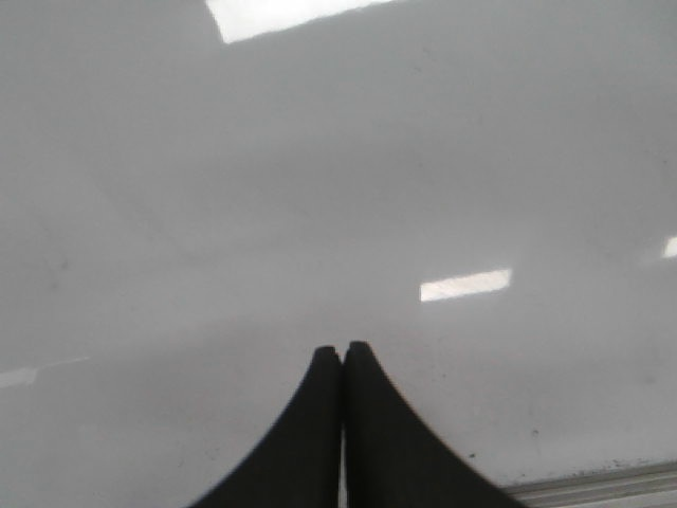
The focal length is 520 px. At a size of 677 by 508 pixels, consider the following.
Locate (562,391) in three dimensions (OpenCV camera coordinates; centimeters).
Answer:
(7.9, 5.3, 18.8)

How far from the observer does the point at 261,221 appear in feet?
0.650

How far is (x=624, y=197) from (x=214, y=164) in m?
0.150

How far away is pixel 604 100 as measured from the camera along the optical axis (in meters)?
0.184

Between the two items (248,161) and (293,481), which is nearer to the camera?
(293,481)

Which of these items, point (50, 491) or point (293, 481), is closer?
point (293, 481)

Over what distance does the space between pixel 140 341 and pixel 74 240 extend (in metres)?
0.047

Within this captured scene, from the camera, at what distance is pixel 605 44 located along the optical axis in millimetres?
184

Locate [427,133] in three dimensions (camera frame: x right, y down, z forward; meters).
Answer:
(0.031, -0.040, 0.192)

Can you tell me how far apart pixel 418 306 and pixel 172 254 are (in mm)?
97

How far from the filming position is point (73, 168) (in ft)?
0.675

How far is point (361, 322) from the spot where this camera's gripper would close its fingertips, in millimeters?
78

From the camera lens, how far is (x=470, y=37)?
19.1 centimetres

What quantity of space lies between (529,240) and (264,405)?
0.117 meters

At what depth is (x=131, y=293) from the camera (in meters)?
0.204

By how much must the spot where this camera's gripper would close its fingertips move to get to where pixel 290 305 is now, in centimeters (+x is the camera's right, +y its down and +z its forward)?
(-2.1, -0.8, 8.1)

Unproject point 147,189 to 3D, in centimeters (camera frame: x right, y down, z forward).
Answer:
(-7.6, -2.1, 20.3)

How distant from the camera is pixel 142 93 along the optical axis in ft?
0.666

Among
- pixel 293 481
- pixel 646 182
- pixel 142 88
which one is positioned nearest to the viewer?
pixel 293 481

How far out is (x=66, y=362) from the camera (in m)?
0.208

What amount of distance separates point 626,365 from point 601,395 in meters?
0.014

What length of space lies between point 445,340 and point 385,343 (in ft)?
0.073

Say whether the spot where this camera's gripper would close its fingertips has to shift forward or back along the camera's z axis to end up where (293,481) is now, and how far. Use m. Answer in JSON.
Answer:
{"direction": "back", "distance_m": 0.051}

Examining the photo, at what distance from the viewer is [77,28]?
20.5 centimetres

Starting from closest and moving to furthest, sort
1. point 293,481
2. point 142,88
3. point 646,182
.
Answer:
point 293,481 < point 646,182 < point 142,88

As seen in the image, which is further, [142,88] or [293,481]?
[142,88]

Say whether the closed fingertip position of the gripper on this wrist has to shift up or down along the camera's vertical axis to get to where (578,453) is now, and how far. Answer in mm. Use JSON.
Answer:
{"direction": "down", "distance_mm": 42}
